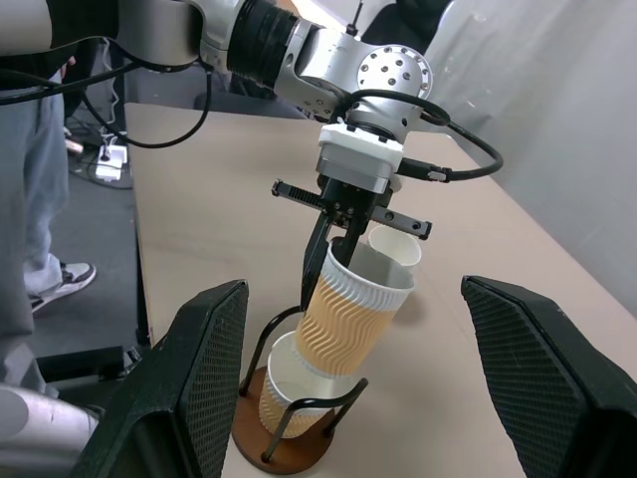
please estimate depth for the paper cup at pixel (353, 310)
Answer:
Estimated at 0.260 m.
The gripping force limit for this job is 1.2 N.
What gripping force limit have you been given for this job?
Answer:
The gripping force limit is 1.2 N.
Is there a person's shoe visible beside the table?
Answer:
Yes, a shoe is visible on the floor to the left of the table.
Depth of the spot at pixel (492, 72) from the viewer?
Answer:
The spot at pixel (492, 72) sits about 0.963 m away.
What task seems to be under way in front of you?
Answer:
Stacking paper cups in a holder
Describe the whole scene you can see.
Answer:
Another robot arm reaches over a pale tabletop and holds a ribbed tan and white paper cup above a similar cup in a holder with a round brown base and dark wire sides. Another white cup is on the table behind, and your two dark gripper fingers show in the foreground. At the left, part of a person in grey trousers and sneakers is visible beside the table.
